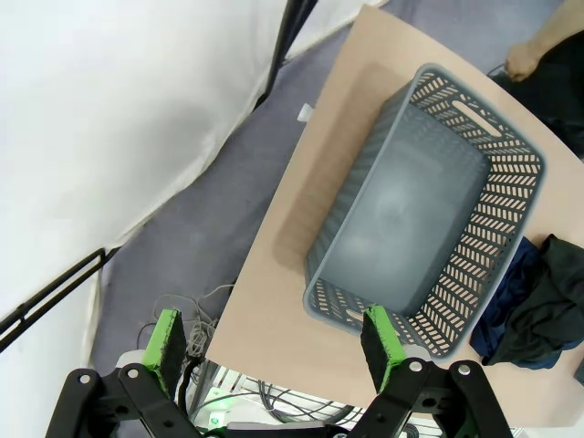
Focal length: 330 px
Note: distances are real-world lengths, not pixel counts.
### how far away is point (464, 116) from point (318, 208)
237 mm or so.

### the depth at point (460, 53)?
Estimated at 1282 mm.

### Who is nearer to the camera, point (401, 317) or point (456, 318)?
Point (456, 318) is closer.

